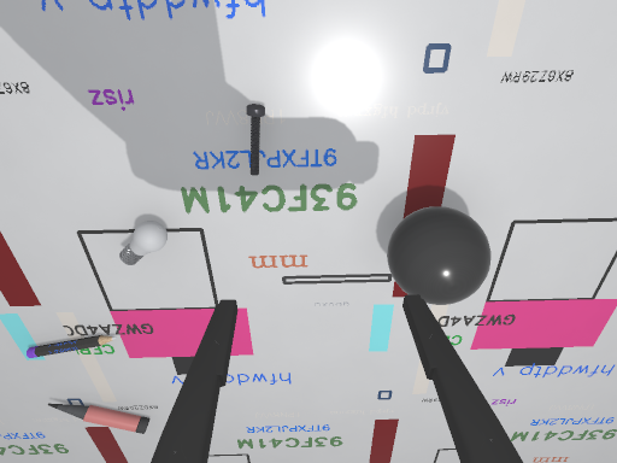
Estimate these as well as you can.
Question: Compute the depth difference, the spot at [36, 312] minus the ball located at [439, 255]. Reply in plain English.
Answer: Along the optical axis, the spot at [36, 312] is offset behind the ball located at [439, 255] by 10.0 cm.

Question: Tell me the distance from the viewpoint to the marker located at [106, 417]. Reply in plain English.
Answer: The marker located at [106, 417] lies at roughly 38.9 cm from the camera.

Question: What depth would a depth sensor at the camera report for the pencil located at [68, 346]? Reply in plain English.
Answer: The range from the camera to the pencil located at [68, 346] is 33.4 cm.

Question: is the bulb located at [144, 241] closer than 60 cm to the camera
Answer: Yep

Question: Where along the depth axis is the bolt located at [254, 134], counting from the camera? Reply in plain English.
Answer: From where the picture was taken, the bolt located at [254, 134] is about 23.3 cm away.

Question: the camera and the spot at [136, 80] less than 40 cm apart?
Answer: Yep

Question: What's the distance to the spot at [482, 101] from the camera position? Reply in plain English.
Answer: The spot at [482, 101] lies at roughly 23.3 cm from the camera.

